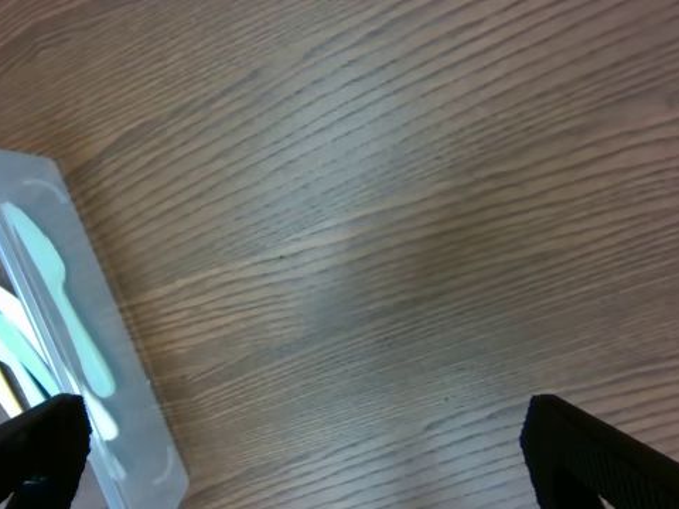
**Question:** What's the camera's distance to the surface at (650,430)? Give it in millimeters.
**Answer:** 334 mm

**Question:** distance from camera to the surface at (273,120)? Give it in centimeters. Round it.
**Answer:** 32 cm

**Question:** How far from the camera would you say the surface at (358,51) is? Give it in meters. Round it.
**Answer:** 0.31 m

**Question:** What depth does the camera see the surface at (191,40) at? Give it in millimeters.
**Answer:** 316 mm

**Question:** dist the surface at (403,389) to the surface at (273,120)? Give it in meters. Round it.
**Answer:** 0.22 m

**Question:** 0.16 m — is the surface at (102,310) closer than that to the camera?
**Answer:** no

